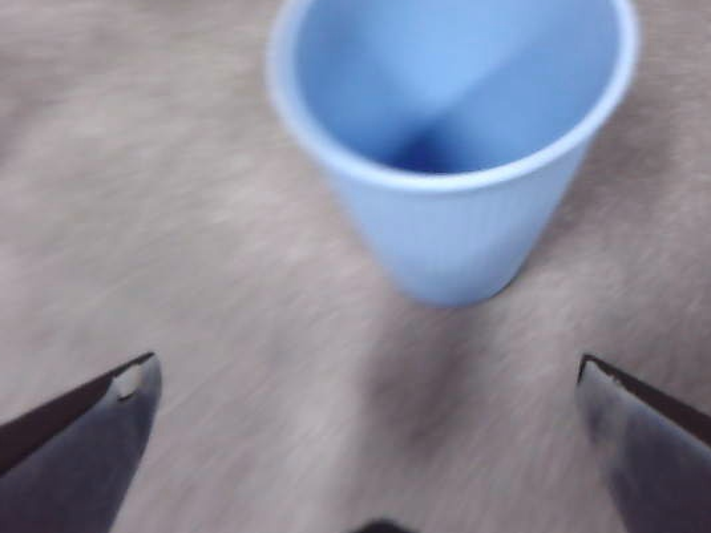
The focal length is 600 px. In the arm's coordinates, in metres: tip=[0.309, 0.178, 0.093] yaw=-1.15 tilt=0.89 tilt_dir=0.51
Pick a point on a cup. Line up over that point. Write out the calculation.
Cup: at (455, 136)
Spot straight below the gripper: (394, 445)
Gap right in the image: about 0.025 m
Gap up in the image: about 0.098 m
Image right, in the arm's axes = (cos(yaw), sin(yaw)) = (cos(-1.15), sin(-1.15)) = (0.408, -0.913)
Image up, in the arm's axes = (-sin(yaw), cos(yaw)) = (0.913, 0.408)
Move = gap right * image right + gap up * image up = 0.025 * (0.408, -0.913) + 0.098 * (0.913, 0.408) = (0.100, 0.017) m
Goal = tip + move = (0.309, 0.178) + (0.100, 0.017) = (0.409, 0.195) m
Length of the move = sqrt(0.100^2 + 0.017^2) = 0.101 m
Lined up to begin with (within 0.02 m)? 0.101 >= 0.02, so no
